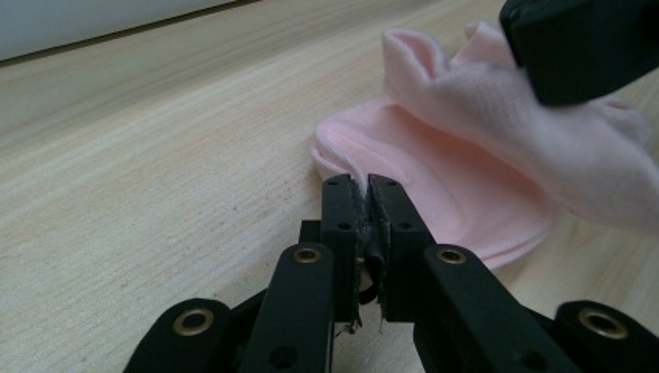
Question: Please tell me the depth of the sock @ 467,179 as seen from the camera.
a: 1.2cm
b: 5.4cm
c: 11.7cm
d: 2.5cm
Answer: c

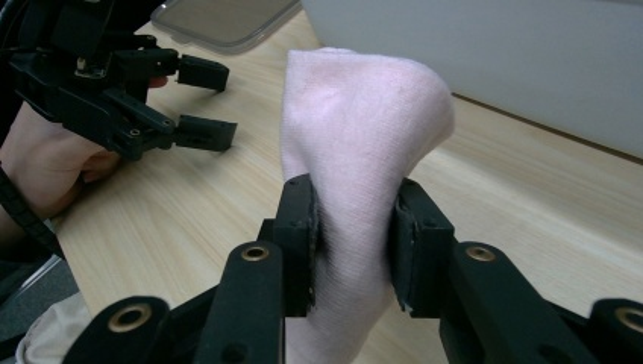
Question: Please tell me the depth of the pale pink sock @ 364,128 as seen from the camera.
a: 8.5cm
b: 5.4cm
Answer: a

